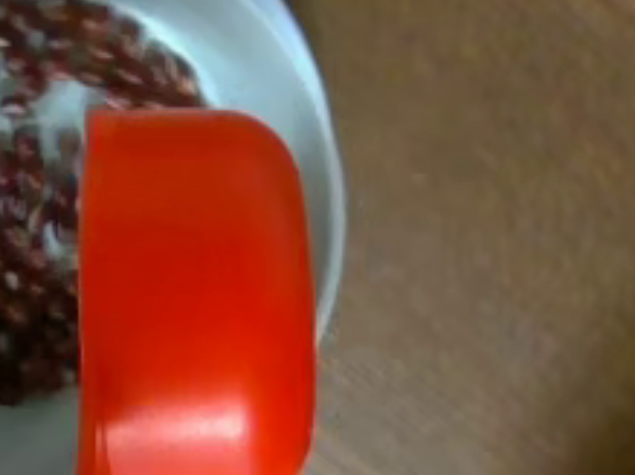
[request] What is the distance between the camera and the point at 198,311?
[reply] ~96 millimeters
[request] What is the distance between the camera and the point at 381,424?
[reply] ~291 millimeters
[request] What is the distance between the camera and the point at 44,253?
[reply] ~208 millimeters
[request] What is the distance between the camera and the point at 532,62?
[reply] ~278 millimeters
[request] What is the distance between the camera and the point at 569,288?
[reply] ~297 millimeters
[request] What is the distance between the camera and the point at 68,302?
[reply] ~212 millimeters
